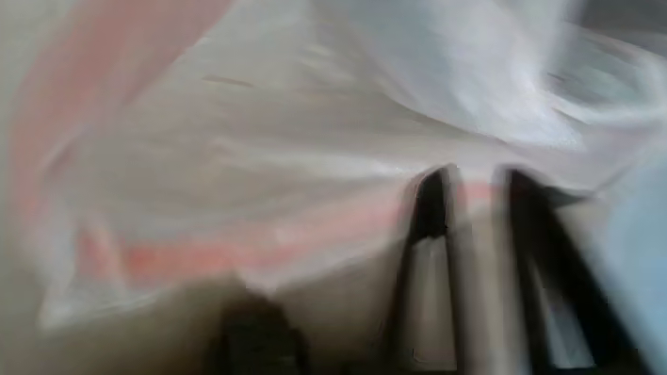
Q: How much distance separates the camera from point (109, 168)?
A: about 478 millimeters
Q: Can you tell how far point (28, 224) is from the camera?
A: about 493 millimeters
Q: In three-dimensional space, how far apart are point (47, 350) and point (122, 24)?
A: about 290 millimeters
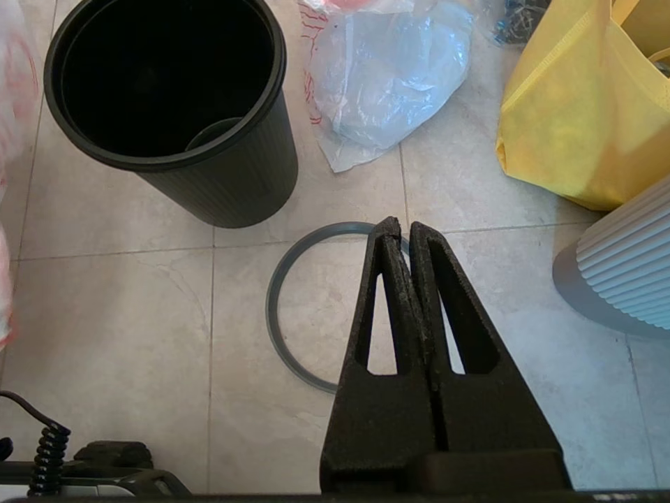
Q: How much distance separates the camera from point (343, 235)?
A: about 699 millimeters
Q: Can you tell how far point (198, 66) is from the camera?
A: about 656 millimeters
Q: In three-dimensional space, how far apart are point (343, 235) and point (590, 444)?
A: about 457 millimeters
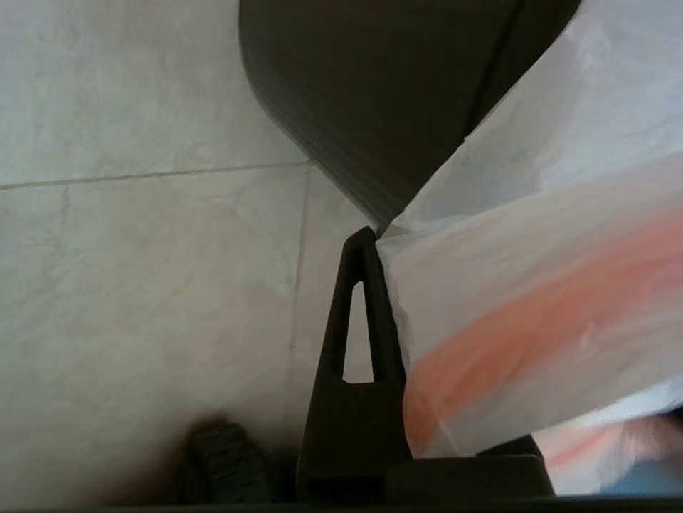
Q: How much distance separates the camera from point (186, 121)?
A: about 331 millimeters
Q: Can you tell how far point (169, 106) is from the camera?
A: about 321 millimeters
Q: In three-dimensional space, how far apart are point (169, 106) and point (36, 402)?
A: about 273 millimeters
